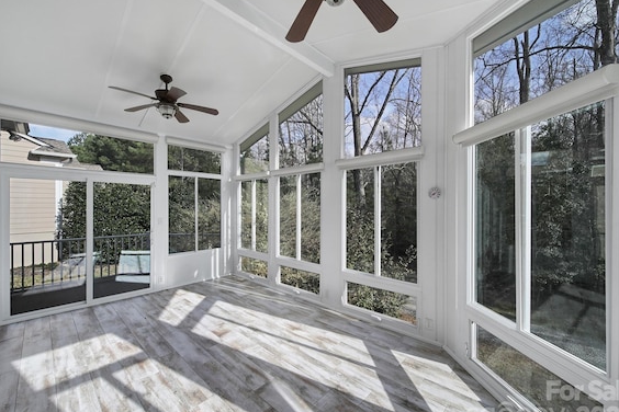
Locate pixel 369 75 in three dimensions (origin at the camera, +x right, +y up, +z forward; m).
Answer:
(0.80, 1.74, 3.62)

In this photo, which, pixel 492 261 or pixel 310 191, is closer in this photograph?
pixel 492 261

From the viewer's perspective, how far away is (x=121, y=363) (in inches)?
99.1

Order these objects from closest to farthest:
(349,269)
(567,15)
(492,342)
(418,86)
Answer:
(567,15) < (492,342) < (418,86) < (349,269)

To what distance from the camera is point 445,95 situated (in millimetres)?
2862

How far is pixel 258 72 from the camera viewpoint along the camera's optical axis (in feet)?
12.1

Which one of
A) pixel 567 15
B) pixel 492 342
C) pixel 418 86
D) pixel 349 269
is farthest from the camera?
pixel 349 269

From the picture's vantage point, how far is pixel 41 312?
3.60m

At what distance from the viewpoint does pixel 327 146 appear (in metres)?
3.95

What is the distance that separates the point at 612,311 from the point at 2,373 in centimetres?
454

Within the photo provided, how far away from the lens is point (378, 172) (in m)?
3.45

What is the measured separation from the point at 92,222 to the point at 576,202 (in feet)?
18.1

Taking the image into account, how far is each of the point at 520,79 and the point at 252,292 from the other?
14.5ft

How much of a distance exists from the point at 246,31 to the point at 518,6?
8.14 feet

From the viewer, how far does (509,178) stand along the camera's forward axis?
2.19 metres

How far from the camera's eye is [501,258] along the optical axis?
7.42 feet

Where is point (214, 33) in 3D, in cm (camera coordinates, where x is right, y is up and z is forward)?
(-100, 181, 286)

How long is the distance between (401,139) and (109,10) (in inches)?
124

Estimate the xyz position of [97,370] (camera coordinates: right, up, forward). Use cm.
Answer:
(-193, -150, 240)

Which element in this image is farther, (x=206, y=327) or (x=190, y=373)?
(x=206, y=327)

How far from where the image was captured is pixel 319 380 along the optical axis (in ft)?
7.46

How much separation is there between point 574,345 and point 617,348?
0.30m

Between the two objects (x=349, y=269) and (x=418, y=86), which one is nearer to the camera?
(x=418, y=86)
